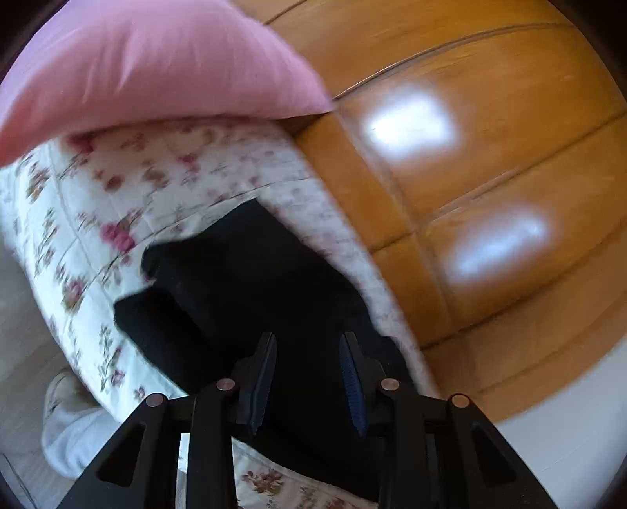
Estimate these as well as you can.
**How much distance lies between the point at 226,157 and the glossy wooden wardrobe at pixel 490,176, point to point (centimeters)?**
61.3

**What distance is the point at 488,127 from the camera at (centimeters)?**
40.0

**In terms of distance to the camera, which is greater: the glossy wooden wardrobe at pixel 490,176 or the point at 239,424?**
glossy wooden wardrobe at pixel 490,176

